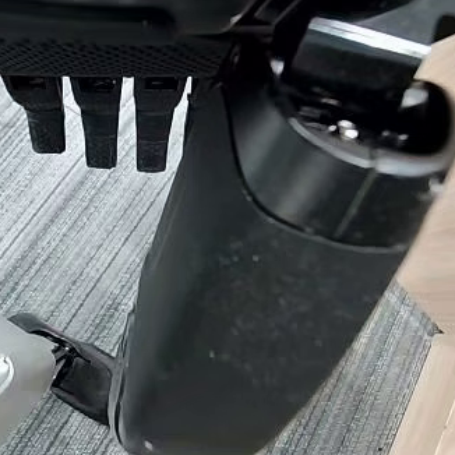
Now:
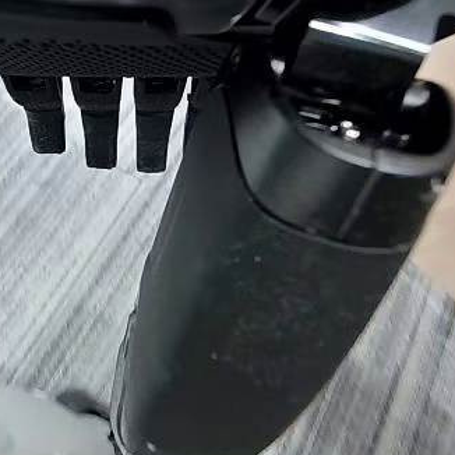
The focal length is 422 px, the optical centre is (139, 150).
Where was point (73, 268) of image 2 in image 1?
[29, 206]
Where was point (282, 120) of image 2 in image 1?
on the gripper
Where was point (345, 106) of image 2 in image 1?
on the gripper
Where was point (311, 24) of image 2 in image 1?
on the gripper
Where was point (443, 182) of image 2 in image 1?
on the gripper
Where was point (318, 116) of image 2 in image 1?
on the gripper
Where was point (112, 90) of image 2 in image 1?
on the gripper
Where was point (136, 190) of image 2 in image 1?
hidden
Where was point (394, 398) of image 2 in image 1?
hidden
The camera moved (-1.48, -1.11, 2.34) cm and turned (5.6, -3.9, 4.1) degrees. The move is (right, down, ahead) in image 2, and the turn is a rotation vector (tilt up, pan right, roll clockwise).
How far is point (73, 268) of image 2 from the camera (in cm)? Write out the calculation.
In image 1: (29, 206)
Lens distortion: small
Without the rotation = (29, 206) rotated by (-5.6, 3.9, -4.1) degrees = (63, 254)
Shift in y = 254 - 268 = -14 px
Pixels from centre = 254 - 150 = 104 px
Depth = (focal length * move down - pixels from centre * move ahead) / shift = (422 * (-1.11) - 104 * 2.34) / (-14) = (-468.42 - 243.36) / (-14) = -711.78 / (-14) = 50.8 cm
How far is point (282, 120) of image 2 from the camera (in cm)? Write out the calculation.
In image 1: it moves with the camera, so can't triangulate
Depth by eye ~ 5.7 cm
